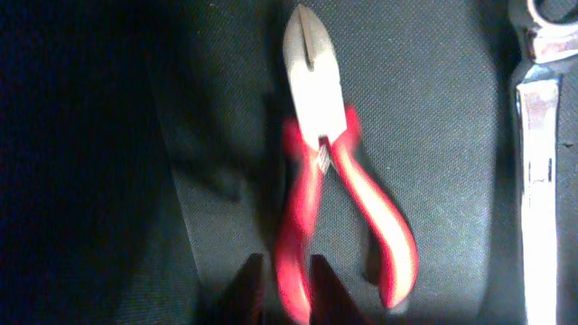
[INFO] the wrench L/R: Right.
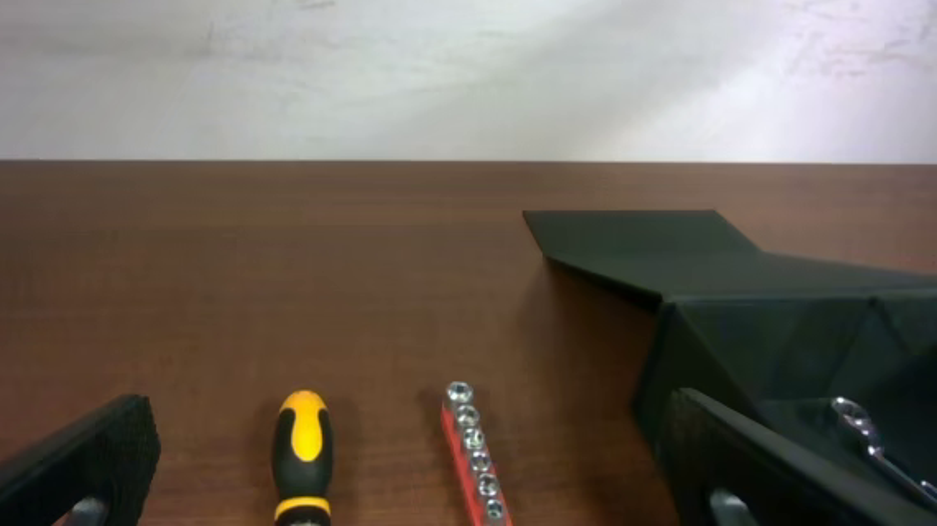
[INFO] the screwdriver L/R: Left.
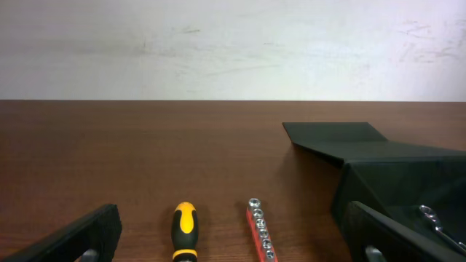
[INFO] the screwdriver L/R: Left.
